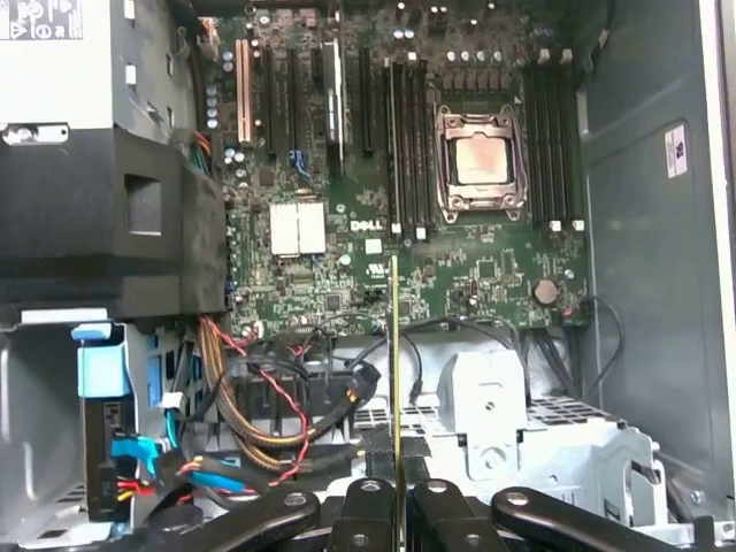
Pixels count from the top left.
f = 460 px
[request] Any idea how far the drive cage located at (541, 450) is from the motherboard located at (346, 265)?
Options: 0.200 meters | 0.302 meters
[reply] 0.200 meters
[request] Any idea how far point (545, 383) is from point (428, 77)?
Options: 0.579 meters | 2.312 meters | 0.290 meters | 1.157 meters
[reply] 0.290 meters
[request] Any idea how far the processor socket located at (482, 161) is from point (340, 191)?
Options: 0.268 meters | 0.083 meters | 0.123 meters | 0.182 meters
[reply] 0.123 meters
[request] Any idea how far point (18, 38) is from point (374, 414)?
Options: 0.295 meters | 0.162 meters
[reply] 0.295 meters
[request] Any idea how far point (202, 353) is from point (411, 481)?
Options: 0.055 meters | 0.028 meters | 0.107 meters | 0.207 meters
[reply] 0.207 meters
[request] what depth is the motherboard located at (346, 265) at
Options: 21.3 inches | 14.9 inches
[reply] 14.9 inches
